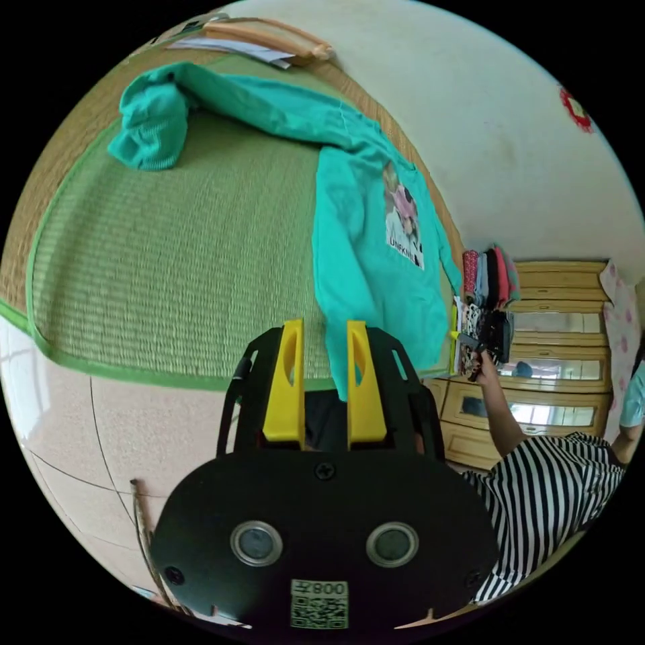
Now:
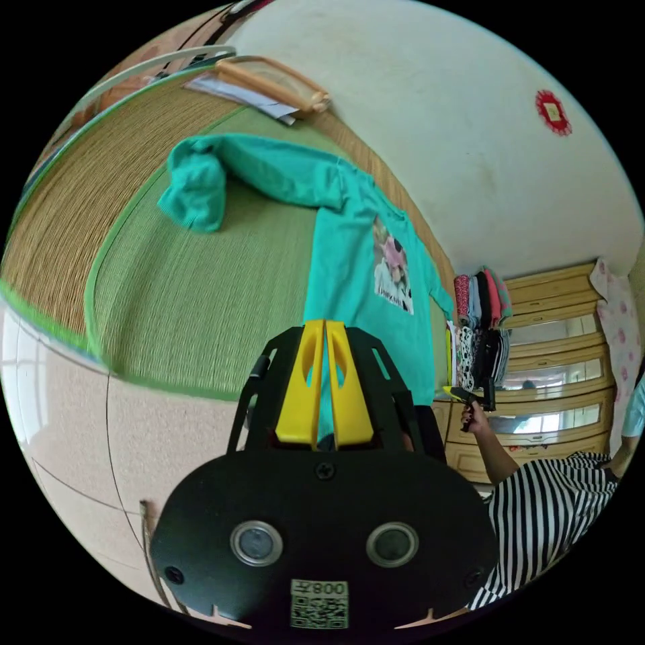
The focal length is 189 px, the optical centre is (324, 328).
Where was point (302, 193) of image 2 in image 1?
[295, 125]
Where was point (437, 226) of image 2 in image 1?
[448, 195]
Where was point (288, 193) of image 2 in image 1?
[278, 123]
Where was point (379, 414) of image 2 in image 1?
on the gripper
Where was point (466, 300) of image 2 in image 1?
[474, 277]
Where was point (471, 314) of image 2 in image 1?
[478, 292]
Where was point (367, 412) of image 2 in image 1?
on the gripper
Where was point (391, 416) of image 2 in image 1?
on the gripper
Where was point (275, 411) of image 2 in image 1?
on the gripper
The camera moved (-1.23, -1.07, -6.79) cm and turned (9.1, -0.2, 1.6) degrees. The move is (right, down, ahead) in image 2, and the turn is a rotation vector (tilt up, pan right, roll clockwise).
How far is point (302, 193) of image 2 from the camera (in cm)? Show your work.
In image 1: (295, 125)
Lens distortion: too large to triangulate
Depth by eye ≈ 26.7 cm
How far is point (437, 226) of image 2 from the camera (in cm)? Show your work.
In image 1: (448, 195)
Lens distortion: too large to triangulate
Depth by eye ≈ 95.0 cm
